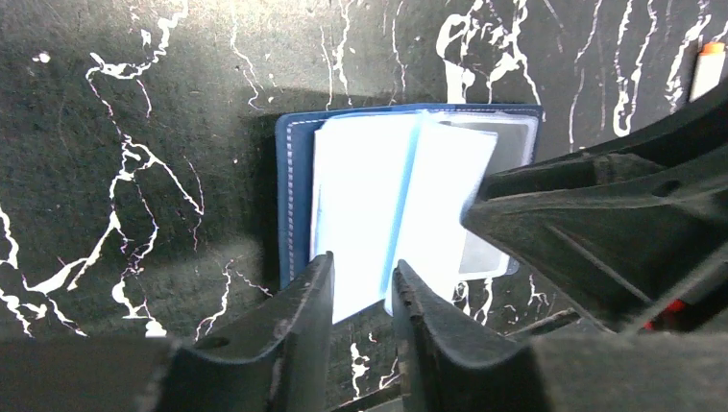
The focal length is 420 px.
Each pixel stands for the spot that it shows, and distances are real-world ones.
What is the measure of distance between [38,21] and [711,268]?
233 mm

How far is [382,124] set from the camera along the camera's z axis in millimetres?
173

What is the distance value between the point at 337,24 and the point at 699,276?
0.536 feet

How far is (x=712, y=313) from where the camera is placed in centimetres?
14.6

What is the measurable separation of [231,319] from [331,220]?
0.072 m

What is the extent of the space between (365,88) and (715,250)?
5.65 inches

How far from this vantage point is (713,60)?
282mm

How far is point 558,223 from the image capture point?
0.168m

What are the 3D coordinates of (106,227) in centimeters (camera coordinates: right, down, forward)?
(-10.1, 0.8, 16.1)

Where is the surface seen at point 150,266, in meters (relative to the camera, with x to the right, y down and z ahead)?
(-0.090, 0.025, 0.174)

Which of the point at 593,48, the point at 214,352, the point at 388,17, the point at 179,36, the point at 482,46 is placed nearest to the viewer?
the point at 214,352

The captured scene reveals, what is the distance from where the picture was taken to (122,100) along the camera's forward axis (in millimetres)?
150

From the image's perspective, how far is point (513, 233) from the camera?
18.2 cm

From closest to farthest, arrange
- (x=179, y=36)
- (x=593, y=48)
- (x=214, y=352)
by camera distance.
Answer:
(x=214, y=352) → (x=179, y=36) → (x=593, y=48)

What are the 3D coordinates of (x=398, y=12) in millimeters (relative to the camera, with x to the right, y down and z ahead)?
(15, -84, 183)

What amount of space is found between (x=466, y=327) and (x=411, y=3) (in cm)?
15.2

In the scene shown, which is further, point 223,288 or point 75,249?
point 223,288

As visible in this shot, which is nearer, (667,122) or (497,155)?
(667,122)

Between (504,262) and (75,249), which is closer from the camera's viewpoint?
(75,249)

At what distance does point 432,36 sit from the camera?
194 mm

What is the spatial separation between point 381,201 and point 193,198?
80 millimetres

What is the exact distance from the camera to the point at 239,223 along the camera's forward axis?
184 millimetres

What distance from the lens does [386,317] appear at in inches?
9.60
